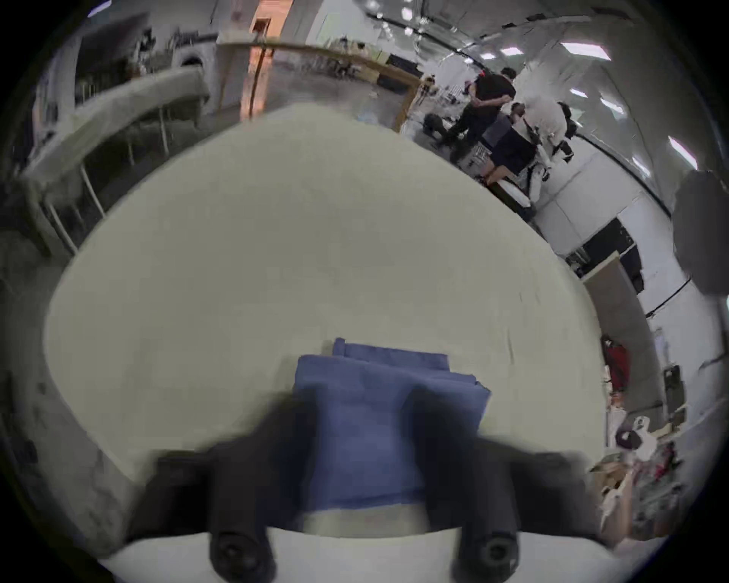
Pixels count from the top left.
Is point (258, 257) farther from the camera than point (460, 247)?
Nope.
Estimate depth: point (400, 218). Measure in m.
0.420
what is distance of point (368, 276) to the camera
Measure in m.
0.315
